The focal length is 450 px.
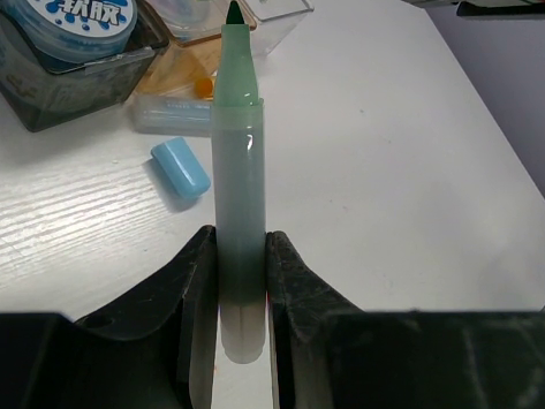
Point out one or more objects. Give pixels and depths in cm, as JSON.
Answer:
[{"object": "table", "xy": [408, 148], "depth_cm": 49.4}, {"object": "light blue cap", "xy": [180, 166], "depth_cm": 28.9}, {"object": "green pen", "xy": [237, 171], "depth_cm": 11.6}, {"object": "dark grey box", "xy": [45, 112], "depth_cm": 24.3}]

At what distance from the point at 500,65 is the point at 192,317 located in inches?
29.89

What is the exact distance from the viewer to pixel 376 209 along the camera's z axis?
415 millimetres

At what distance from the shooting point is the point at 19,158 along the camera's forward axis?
0.809 ft

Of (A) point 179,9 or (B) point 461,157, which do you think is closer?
(A) point 179,9

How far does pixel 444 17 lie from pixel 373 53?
27.8 cm

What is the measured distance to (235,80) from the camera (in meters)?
0.111

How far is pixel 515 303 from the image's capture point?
490 mm

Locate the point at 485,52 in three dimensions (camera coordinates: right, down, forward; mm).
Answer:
(337, -240, 708)

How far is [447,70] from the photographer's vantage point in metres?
0.649

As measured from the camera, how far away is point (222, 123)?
0.370 ft

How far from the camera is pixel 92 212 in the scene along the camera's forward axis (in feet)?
0.849

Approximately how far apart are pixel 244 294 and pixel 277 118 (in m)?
0.280

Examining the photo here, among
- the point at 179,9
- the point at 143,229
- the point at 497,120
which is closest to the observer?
the point at 143,229

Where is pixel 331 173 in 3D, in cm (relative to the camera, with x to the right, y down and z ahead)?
(5.2, -2.8, 40.0)

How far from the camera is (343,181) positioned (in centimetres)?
40.5

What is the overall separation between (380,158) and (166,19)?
0.257 meters

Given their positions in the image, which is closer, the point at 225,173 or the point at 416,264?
the point at 225,173
